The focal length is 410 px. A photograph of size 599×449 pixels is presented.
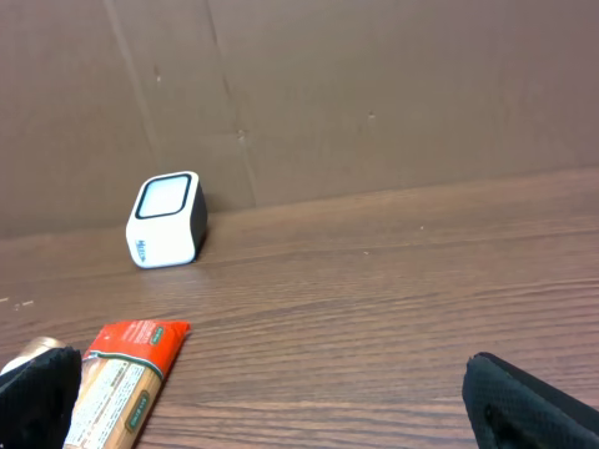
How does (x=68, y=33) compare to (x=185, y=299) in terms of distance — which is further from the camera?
(x=68, y=33)

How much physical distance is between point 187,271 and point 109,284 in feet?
0.351

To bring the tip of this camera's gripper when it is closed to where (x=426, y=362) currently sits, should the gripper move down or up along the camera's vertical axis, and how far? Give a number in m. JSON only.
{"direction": "down", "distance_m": 0.075}

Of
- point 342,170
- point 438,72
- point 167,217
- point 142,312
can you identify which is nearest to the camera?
point 142,312

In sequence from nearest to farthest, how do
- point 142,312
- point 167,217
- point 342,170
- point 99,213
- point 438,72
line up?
point 142,312 < point 167,217 < point 438,72 < point 342,170 < point 99,213

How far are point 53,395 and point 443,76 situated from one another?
582 millimetres

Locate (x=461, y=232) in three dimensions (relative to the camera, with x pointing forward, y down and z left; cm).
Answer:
(49.2, 1.0, -19.0)

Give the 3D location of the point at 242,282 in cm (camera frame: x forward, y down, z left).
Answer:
(47.0, 6.8, 6.7)

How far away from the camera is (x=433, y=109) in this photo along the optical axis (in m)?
0.576

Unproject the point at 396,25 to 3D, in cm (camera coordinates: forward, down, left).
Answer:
(53.0, -25.8, -12.4)

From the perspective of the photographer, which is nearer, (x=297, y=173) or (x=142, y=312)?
(x=142, y=312)

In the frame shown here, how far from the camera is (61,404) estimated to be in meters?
0.085

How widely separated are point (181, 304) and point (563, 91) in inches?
21.87

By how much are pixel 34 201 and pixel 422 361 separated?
72.4cm

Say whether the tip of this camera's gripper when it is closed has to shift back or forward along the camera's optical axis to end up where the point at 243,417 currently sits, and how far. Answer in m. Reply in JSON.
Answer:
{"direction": "forward", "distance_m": 0.210}

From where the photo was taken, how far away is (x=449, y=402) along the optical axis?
292 millimetres

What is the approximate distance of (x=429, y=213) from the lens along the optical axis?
546 mm

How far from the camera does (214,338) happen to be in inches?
15.32

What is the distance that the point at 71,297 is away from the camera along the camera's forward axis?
505 millimetres

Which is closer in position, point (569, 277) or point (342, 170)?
point (569, 277)

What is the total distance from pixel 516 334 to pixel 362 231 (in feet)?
0.762

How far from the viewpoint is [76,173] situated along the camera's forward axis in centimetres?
68.1

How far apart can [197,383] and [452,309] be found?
0.771 ft

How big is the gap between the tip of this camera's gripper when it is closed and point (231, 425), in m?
0.240

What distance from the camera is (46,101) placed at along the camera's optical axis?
0.624m

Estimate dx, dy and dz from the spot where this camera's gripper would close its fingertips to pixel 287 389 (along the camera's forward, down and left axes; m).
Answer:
(0.227, 0.097, 0.003)

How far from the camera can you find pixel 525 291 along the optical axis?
0.383m
